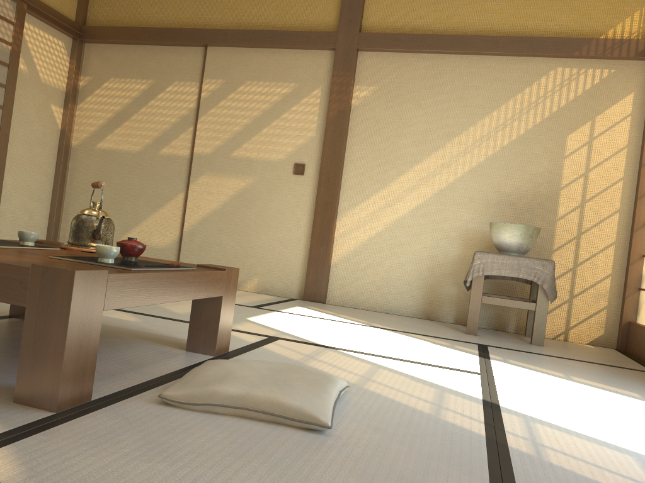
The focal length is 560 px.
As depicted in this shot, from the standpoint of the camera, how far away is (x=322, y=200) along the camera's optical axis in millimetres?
4839

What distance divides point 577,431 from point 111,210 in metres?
4.79

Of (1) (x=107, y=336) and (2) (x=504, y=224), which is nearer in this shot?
(1) (x=107, y=336)

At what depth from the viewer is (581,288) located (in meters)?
4.35

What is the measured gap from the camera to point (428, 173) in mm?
4687

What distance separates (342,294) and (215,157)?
1.74 meters

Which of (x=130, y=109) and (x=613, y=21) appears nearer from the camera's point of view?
(x=613, y=21)

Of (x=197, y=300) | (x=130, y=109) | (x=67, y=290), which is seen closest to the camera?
(x=67, y=290)

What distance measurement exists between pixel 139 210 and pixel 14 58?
1659mm

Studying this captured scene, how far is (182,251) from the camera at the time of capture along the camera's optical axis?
525 centimetres

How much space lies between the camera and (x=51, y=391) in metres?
1.36

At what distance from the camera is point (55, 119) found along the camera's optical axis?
548 centimetres

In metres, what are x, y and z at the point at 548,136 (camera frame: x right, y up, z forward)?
(1.81, 0.84, 4.45)

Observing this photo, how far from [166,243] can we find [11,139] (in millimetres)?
1628

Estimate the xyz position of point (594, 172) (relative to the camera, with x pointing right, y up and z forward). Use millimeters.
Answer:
(2121, 543, 4360)

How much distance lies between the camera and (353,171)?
4.85 metres

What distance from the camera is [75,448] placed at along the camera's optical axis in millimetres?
1167

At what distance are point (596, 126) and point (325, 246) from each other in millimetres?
2352

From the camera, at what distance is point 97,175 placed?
18.2 ft

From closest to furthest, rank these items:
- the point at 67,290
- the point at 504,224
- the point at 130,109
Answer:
the point at 67,290
the point at 504,224
the point at 130,109

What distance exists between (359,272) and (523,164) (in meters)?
1.60

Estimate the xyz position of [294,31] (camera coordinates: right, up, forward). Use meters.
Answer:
(-0.25, 1.88, 4.97)

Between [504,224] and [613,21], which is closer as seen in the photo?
[504,224]
